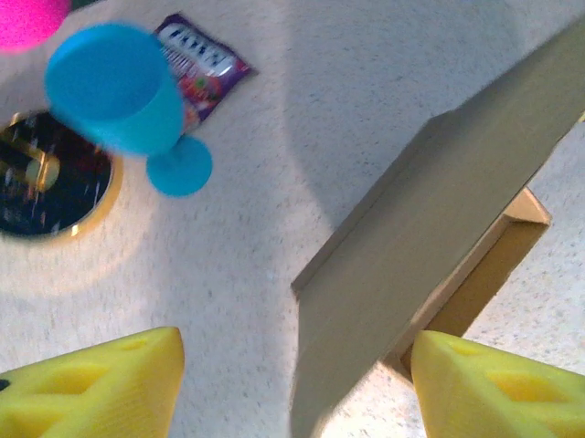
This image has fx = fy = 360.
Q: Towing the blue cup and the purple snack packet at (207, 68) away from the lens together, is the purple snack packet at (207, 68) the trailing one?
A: no
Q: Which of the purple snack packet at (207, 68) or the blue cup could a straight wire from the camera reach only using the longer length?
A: the purple snack packet
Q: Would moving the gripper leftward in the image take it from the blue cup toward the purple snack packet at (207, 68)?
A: no
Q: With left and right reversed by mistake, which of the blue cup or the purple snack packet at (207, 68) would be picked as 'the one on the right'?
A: the blue cup
